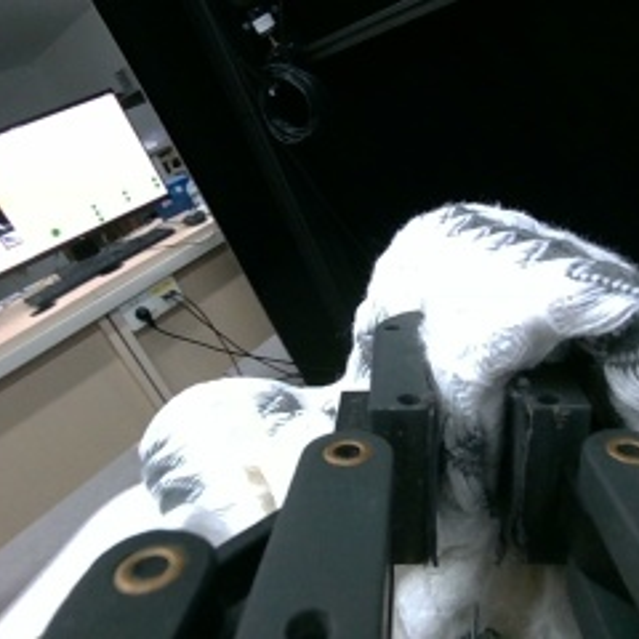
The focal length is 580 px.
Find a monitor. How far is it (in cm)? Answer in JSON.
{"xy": [17, 193], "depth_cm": 164.6}
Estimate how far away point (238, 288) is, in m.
1.750
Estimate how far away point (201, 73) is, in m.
1.297
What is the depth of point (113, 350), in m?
1.533
